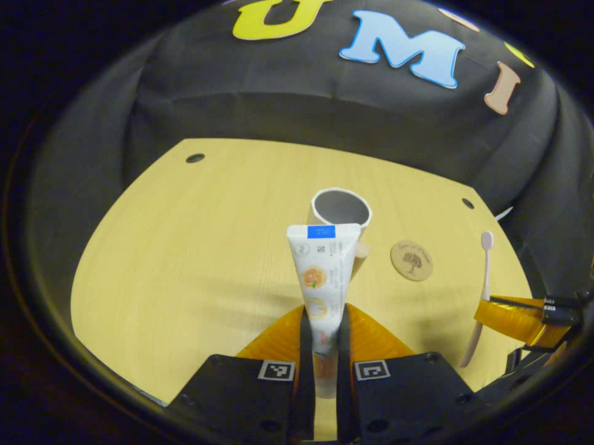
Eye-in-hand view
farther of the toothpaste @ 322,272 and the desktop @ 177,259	The desktop
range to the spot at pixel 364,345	7.8 centimeters
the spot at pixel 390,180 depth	49.9 centimeters
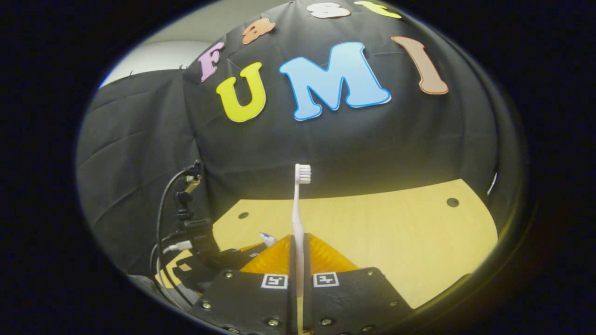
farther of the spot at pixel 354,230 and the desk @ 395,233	The spot at pixel 354,230
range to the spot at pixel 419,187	45.8 centimeters
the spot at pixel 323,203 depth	61.7 centimeters
